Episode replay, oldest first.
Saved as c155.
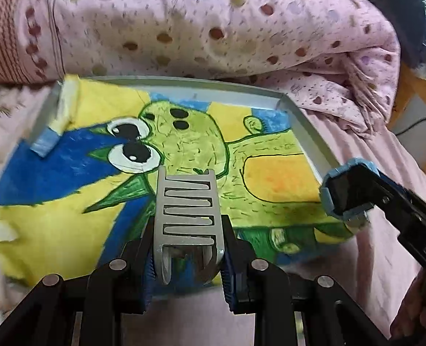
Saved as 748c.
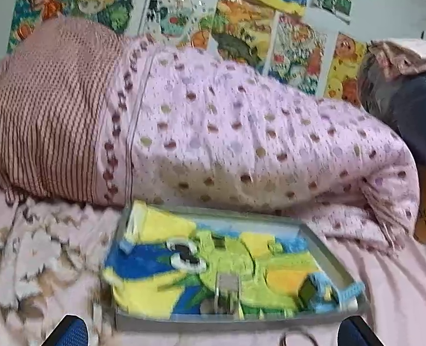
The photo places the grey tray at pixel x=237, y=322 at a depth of 295 millimetres.
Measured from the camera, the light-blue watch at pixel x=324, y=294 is 344 millimetres away.
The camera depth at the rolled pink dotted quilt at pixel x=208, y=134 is 488 millimetres.
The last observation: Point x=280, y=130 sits 525 millimetres from the camera.
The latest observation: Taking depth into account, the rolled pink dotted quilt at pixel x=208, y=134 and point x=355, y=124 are 307 millimetres apart.
